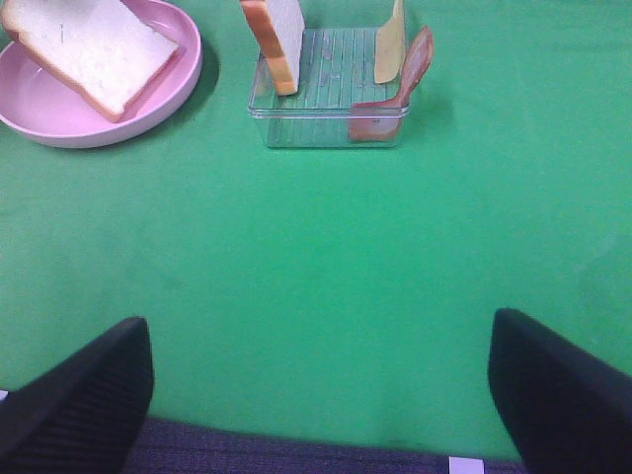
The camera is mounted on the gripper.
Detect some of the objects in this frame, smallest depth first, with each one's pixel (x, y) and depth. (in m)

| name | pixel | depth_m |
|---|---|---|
| red spoon | [364, 126] | 0.403 |
| bread slice | [278, 26] | 0.426 |
| beige wooden utensil | [390, 52] | 0.478 |
| pink plate | [34, 104] | 0.482 |
| bread slice | [100, 49] | 0.485 |
| clear plastic basket | [337, 71] | 0.485 |

